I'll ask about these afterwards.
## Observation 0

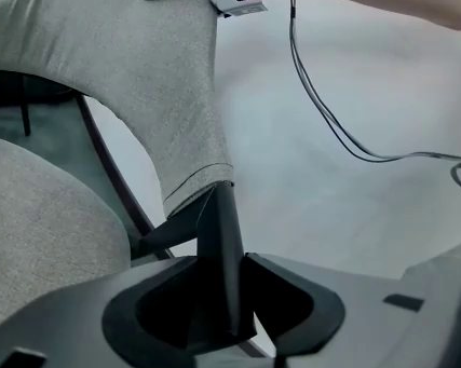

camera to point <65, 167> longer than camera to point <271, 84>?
yes
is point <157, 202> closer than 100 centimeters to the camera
yes
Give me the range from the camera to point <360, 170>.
28.4 centimeters
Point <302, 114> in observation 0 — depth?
30.3 centimeters
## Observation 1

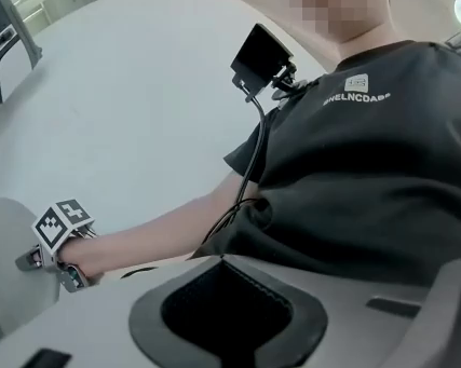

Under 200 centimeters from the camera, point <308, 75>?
yes
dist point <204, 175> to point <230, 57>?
81.9 centimeters
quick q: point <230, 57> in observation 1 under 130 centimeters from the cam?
yes
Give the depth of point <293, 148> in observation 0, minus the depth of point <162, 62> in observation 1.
-44.3 centimeters
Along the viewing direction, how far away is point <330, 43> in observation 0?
23.4 centimeters
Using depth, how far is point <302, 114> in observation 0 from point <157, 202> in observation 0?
52.5 centimeters
